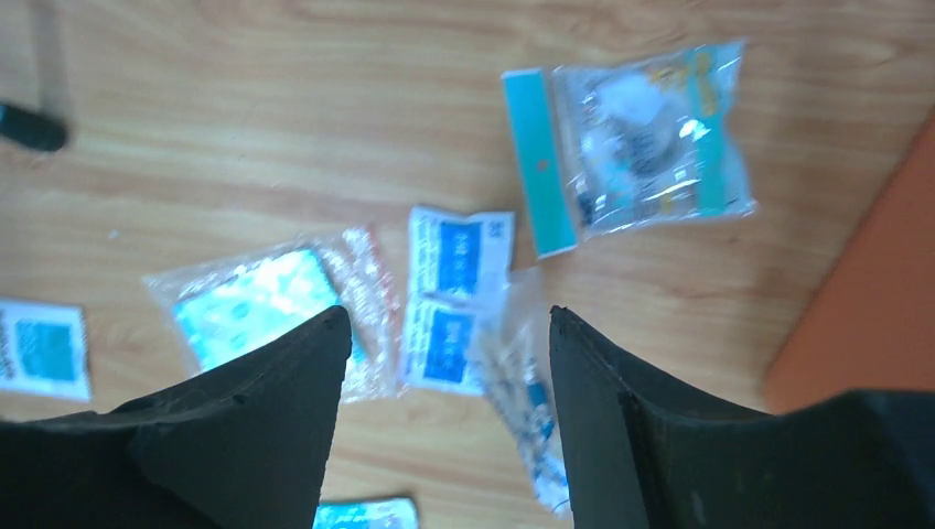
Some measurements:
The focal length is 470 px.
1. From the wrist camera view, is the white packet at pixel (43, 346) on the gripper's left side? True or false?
True
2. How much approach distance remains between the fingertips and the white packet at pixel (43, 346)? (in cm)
Roughly 5.2 cm ahead of the tips.
